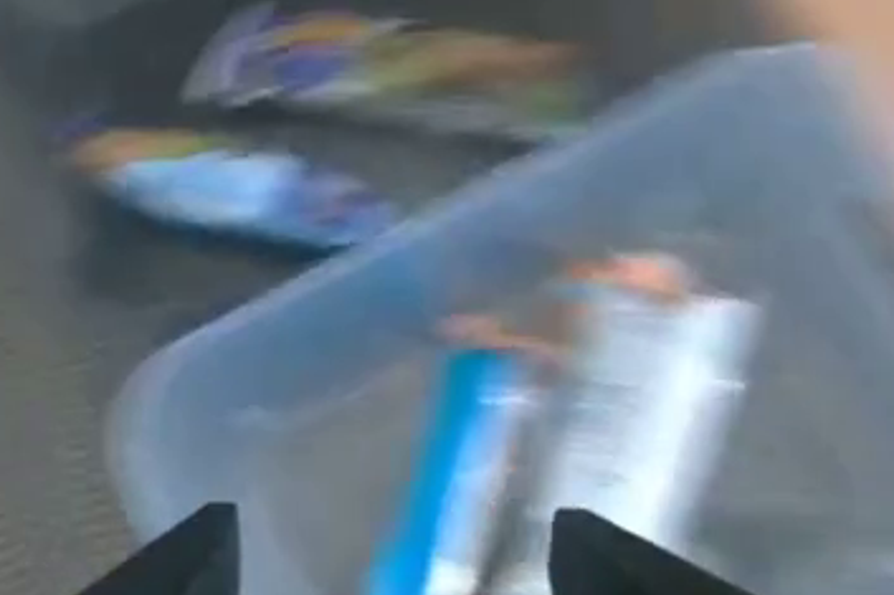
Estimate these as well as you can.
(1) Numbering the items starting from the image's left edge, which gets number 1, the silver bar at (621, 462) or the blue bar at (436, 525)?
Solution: the blue bar
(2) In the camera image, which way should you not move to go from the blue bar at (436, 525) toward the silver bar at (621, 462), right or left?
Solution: left
